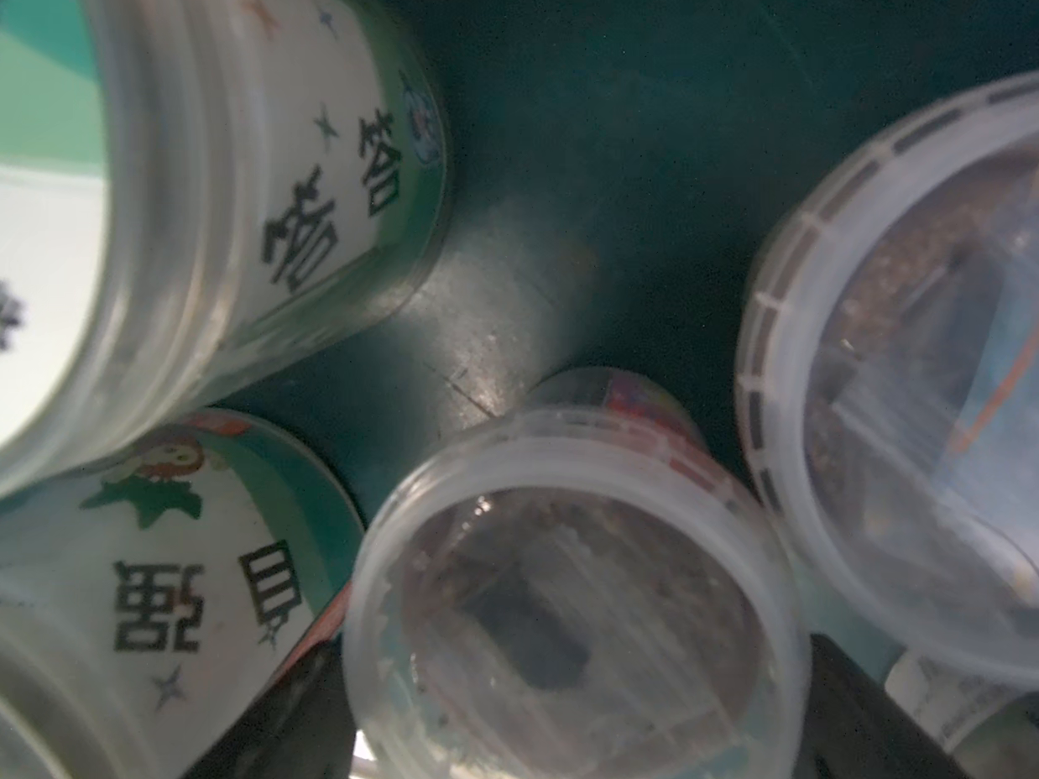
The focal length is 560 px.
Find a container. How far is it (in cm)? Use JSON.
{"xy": [578, 660], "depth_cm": 8.3}
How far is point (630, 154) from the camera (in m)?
0.130
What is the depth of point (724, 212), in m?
0.130
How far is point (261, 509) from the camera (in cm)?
13.0
